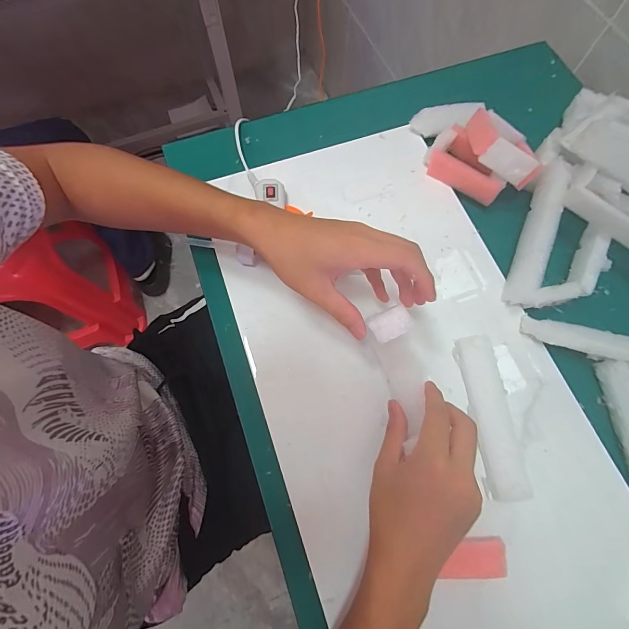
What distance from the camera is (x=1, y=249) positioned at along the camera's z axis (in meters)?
0.27

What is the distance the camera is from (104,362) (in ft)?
1.46

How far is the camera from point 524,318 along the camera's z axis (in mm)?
368

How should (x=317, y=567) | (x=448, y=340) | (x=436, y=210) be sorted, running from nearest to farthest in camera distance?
(x=317, y=567) < (x=448, y=340) < (x=436, y=210)

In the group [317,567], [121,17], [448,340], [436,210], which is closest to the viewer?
[317,567]

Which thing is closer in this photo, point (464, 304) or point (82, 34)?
point (464, 304)

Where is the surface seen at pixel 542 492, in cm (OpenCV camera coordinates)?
(21.2, 16.6, 32.0)

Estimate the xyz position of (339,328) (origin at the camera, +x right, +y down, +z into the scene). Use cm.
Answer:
(2.7, 1.5, 37.2)

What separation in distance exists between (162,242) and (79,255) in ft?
1.31

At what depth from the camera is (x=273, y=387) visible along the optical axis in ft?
1.17

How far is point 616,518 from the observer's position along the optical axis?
31.4 cm

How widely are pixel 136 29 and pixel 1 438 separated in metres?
1.62

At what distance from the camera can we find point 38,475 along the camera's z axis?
0.703 feet

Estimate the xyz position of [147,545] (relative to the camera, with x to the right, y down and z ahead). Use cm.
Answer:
(-17.3, 23.9, 35.5)

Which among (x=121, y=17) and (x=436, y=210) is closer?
(x=436, y=210)

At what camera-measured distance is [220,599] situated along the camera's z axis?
0.93m

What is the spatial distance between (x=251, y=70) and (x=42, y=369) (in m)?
1.79

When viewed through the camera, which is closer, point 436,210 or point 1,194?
point 1,194

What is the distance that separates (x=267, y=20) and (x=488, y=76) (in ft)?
4.40

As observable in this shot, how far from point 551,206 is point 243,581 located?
1.12 metres

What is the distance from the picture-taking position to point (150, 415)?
16.86 inches

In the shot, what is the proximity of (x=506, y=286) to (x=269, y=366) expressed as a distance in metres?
0.28

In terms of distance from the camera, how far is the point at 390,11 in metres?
0.99
